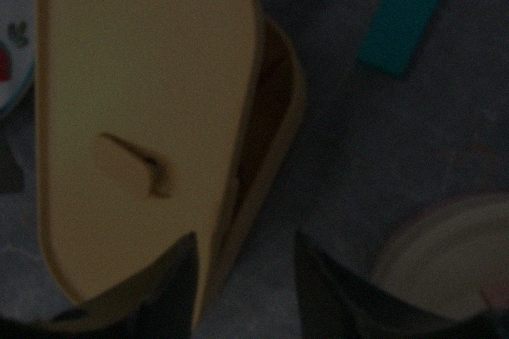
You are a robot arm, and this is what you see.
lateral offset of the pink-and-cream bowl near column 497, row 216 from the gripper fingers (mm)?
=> 95 mm to the right
